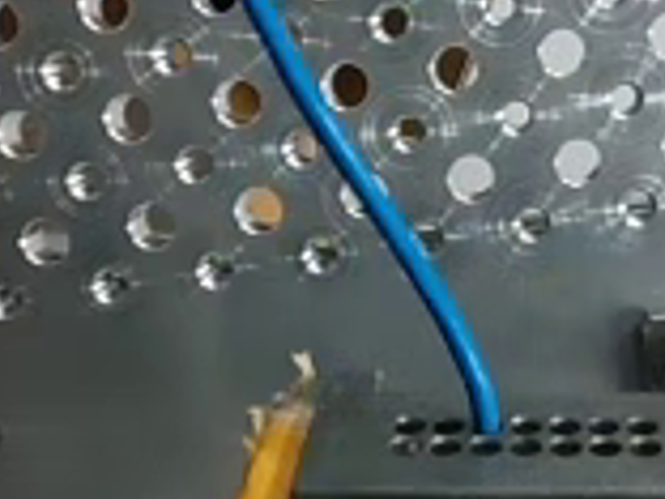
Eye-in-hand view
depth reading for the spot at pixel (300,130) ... 0.238 m
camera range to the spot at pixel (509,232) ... 0.236 m
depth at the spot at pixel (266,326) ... 0.246 m
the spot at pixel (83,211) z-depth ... 0.246 m
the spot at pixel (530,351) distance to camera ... 0.240 m
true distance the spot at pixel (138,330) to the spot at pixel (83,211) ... 0.024 m
